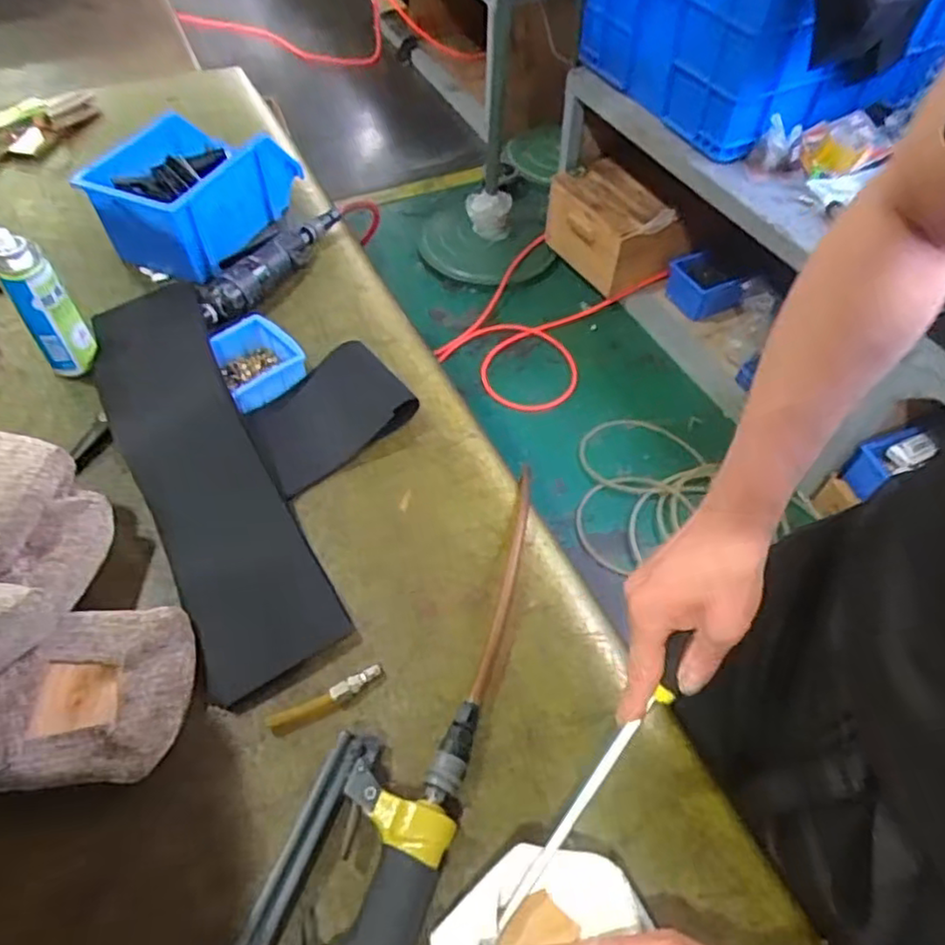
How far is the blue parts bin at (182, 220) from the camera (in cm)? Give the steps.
Edge pixels: (115, 251), (277, 142)
Physical size ≈ 25.2 cm
Size in the image = sqrt((277 - 115)^2 + (251 - 142)^2) = 195 px
Focal length ≈ 660 px
Distance from the camera = focal length * physical size / size in the image = 660 * 25.2 / 195 = 85.3 cm
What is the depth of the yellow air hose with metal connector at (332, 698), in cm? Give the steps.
Edge pixels: (270, 730), (383, 671)
Physical size ≈ 10.2 cm
Size in the image = sqrt((383 - 270)^2 + (730 - 671)^2) = 127 px
Distance from the camera = focal length * physical size / size in the image = 660 * 10.2 / 127 = 53.0 cm
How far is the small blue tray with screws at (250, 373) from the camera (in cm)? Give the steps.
Edge pixels: (239, 321), (280, 398)
Physical size ≈ 9.2 cm
Size in the image = sqrt((280 - 239)^2 + (398 - 321)^2) = 87 px
Distance from the camera = focal length * physical size / size in the image = 660 * 9.2 / 87 = 69.8 cm
